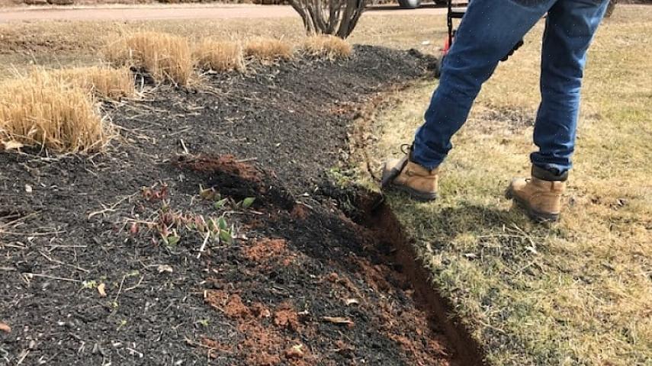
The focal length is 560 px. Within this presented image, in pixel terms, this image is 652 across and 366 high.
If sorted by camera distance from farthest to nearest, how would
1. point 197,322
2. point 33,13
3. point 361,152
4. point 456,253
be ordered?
1. point 33,13
2. point 361,152
3. point 456,253
4. point 197,322

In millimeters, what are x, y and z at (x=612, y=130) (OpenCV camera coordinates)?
(2178, -403, 4230)

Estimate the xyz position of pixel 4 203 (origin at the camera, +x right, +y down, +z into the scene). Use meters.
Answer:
(-1.24, 0.08, 2.16)

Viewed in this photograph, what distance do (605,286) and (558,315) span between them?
332 mm

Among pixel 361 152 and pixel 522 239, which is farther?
pixel 361 152

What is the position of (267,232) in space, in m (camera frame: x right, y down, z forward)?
(-0.26, 0.22, 2.42)

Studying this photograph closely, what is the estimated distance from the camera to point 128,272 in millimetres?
1935

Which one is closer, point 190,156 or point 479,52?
point 479,52

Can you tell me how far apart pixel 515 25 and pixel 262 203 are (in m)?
1.38

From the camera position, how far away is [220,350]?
5.65ft

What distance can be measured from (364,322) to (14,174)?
1579 millimetres

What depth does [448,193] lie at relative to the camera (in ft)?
10.1

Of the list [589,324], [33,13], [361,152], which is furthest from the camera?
[33,13]

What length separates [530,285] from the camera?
7.69ft

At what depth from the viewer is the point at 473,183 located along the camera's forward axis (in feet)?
10.5

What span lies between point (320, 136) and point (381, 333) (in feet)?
6.59

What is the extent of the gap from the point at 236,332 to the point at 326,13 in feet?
19.0

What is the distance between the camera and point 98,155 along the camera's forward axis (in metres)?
2.64

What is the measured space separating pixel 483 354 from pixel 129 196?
1554 millimetres

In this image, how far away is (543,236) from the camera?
8.84ft

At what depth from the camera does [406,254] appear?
264 centimetres

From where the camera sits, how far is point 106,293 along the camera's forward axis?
182cm
